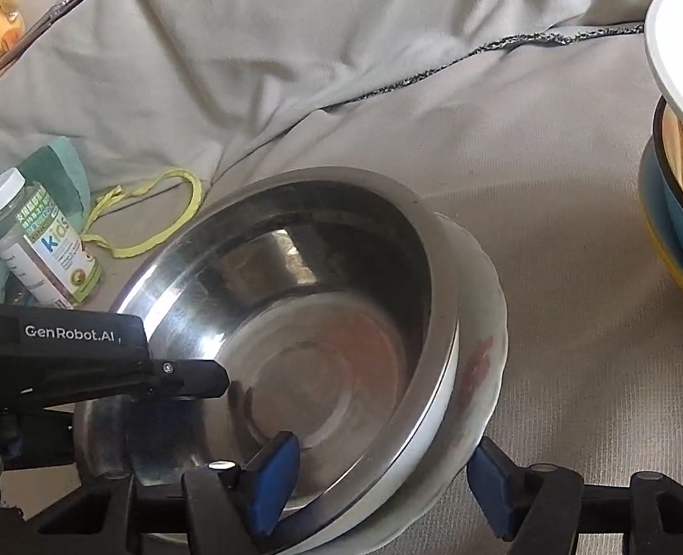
The spot at pixel x=626, y=307 has a depth from the camera of 18.4 cm.
The offset in depth of the spot at pixel x=154, y=455 relative to the spot at pixel x=447, y=311 is 4.5 cm.
The extra depth of the spot at pixel x=206, y=222 over the spot at pixel x=350, y=541 is 9.0 cm.
From the viewpoint of this photo, the spot at pixel x=358, y=204 is 18.3 cm away.
Judging by eye, the spot at pixel x=364, y=278 is 19.2 cm from the camera.
The actual distance between the spot at pixel x=364, y=278 and the spot at pixel x=206, y=222 is close to 7.6 cm.
